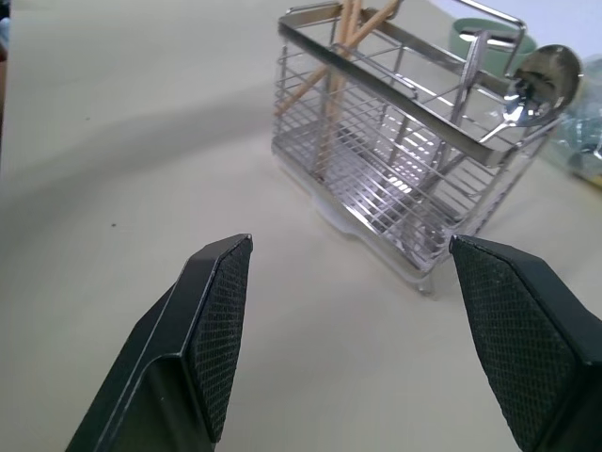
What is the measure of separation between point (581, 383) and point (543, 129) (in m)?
0.23

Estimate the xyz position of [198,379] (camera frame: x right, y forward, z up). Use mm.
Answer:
(-16, 60, -25)

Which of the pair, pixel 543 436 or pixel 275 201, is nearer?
pixel 543 436

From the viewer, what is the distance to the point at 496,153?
0.21 m

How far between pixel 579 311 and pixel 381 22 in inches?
11.42

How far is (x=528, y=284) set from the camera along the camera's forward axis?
68 millimetres

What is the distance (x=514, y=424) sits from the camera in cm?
7.0

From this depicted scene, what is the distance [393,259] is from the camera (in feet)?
1.01

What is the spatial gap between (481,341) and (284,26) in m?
0.26

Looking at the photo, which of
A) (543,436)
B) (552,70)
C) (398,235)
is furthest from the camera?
(398,235)

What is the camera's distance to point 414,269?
0.963ft

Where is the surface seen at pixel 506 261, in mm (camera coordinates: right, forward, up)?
(43, 75, -7)

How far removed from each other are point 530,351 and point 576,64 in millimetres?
228

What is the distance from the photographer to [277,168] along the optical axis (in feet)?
1.25

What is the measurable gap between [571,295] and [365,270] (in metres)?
0.24

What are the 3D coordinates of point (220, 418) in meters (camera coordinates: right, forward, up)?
(-0.015, 0.072, -0.037)

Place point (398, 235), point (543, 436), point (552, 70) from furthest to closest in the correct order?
point (398, 235)
point (552, 70)
point (543, 436)

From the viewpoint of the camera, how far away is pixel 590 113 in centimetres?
45.3

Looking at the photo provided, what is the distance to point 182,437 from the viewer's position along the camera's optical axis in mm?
62

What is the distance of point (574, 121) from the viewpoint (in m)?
0.43

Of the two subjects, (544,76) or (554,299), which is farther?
(544,76)

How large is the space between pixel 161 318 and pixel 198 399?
0.049 feet

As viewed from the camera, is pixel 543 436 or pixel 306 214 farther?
pixel 306 214
